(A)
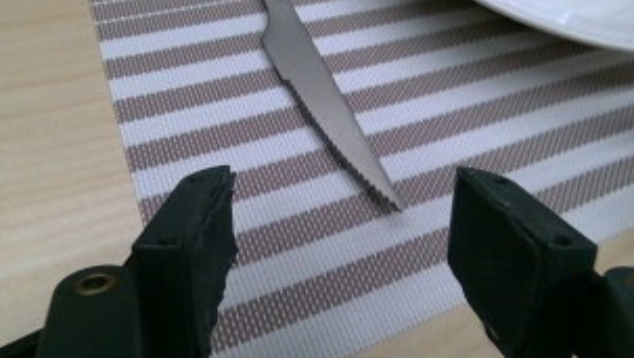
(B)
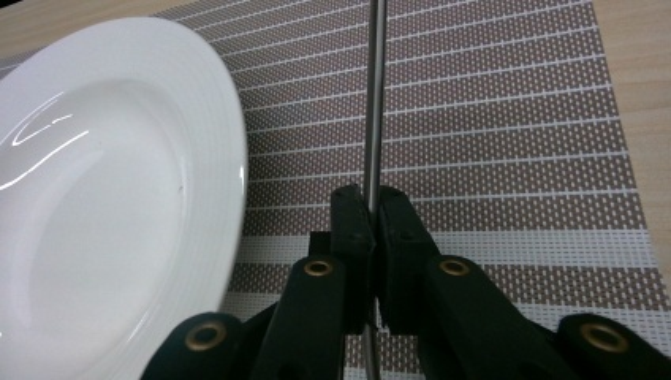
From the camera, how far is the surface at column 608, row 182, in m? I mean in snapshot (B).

around 0.107 m

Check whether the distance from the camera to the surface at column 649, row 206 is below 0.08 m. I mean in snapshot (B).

no

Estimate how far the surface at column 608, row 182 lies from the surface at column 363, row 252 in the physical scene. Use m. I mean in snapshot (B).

around 0.087 m

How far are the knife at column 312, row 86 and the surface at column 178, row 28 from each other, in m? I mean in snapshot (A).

around 0.066 m

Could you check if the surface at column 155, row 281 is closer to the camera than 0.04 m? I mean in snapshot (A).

no

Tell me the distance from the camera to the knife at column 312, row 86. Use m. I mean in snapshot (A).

around 0.185 m

